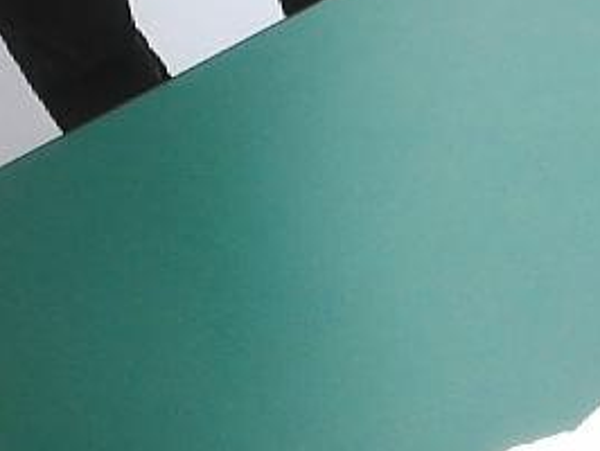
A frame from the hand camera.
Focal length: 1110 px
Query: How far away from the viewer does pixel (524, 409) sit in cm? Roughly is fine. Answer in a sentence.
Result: Looking through the camera, pixel (524, 409) is about 52 cm away.
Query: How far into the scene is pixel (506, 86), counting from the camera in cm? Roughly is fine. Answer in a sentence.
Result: From the lens, pixel (506, 86) is about 63 cm away.
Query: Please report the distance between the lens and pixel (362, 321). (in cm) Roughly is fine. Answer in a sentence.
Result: Relative to the camera, pixel (362, 321) sits at a depth of 57 cm.
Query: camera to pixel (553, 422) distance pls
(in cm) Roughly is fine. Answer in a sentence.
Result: The camera is separated from pixel (553, 422) by 51 cm.
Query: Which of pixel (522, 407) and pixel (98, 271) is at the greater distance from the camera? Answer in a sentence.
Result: Between pixel (522, 407) and pixel (98, 271), the one lying at greater depth is pixel (98, 271).
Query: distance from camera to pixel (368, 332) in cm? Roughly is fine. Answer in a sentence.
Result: The depth at pixel (368, 332) is 56 cm.
